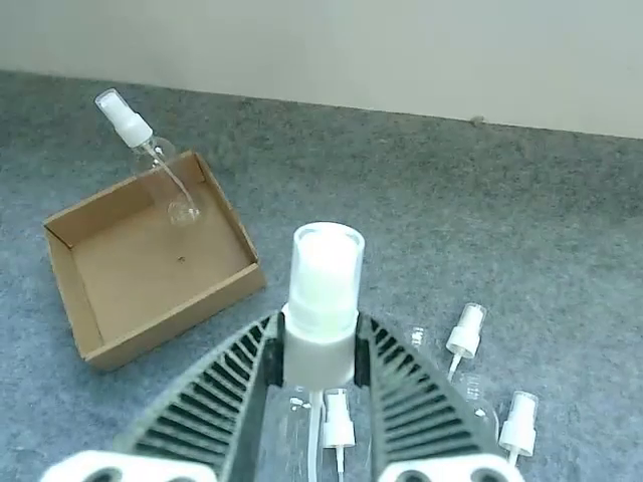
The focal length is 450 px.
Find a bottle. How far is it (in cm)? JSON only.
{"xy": [157, 158], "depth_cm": 38.4}
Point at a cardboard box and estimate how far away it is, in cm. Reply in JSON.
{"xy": [139, 278], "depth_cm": 42.6}
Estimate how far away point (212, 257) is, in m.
0.430
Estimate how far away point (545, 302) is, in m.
0.383
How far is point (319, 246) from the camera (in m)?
0.119
